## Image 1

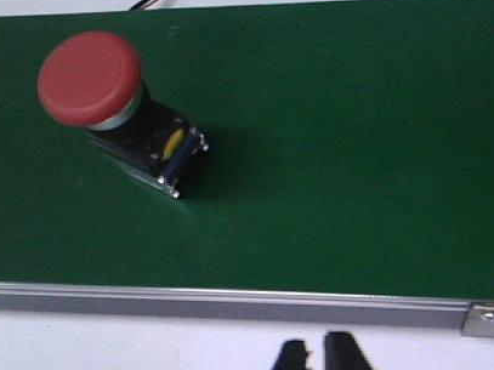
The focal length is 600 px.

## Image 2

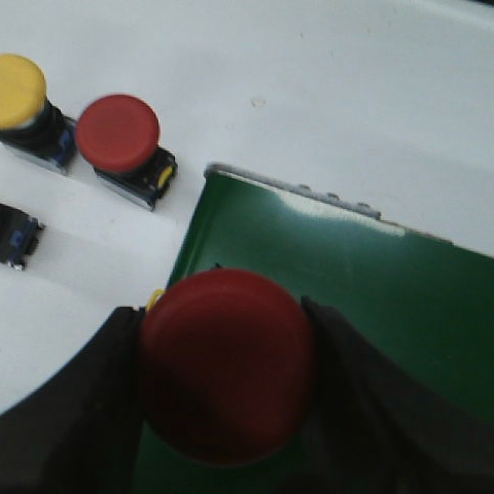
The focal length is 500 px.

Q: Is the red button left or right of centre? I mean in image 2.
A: left
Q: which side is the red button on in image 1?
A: left
